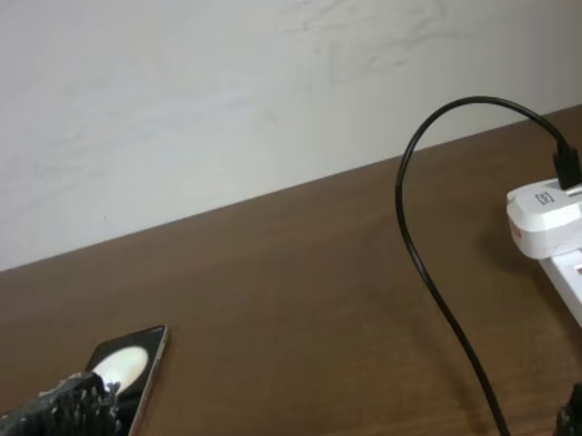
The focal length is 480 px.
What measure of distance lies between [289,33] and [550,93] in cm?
32.3

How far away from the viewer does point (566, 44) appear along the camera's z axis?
529mm

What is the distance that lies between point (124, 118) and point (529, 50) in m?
0.493

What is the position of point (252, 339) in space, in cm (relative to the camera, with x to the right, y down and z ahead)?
(-3.0, 9.9, 39.3)

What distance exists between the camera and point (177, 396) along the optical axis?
366 millimetres

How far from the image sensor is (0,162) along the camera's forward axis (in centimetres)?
64.9

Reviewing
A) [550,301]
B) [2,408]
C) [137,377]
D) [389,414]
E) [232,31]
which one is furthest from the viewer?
[232,31]

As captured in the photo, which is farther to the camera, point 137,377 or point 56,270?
point 56,270

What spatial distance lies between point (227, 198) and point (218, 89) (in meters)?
0.144

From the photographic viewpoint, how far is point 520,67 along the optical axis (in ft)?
1.785

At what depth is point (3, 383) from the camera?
46.9 cm

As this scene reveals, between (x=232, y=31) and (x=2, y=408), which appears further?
(x=232, y=31)

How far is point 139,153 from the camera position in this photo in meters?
0.630

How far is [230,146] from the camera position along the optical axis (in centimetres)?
61.7

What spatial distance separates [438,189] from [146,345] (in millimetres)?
324

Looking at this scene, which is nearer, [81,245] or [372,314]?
[372,314]

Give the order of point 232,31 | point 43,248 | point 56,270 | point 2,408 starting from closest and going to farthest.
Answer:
point 2,408 → point 232,31 → point 56,270 → point 43,248

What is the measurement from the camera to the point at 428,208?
474 millimetres

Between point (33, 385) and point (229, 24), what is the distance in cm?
41.3

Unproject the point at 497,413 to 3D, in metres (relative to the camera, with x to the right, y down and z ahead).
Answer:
(0.114, 0.108, 0.251)

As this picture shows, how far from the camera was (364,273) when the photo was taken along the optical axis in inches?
16.43

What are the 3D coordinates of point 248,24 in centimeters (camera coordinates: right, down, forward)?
(-4.6, -21.7, 54.6)

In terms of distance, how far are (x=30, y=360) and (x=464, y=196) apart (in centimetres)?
45.8
